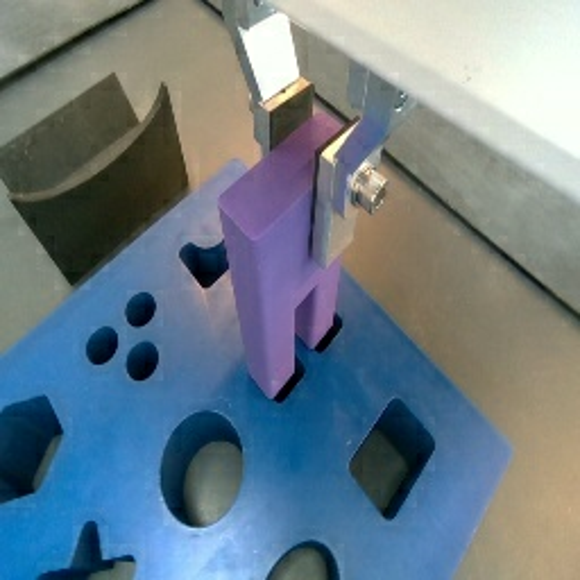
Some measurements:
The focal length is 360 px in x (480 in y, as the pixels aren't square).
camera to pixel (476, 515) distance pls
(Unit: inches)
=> Around 6.8 in.
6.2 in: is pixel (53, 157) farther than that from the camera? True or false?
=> true
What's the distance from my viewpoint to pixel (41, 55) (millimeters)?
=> Roughly 391 mm from the viewpoint.
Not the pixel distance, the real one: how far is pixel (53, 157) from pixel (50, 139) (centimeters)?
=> About 1.2 cm apart.
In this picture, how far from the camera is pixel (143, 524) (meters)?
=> About 0.170 m from the camera.
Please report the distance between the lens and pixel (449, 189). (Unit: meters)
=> Pixel (449, 189) sits about 0.308 m away.
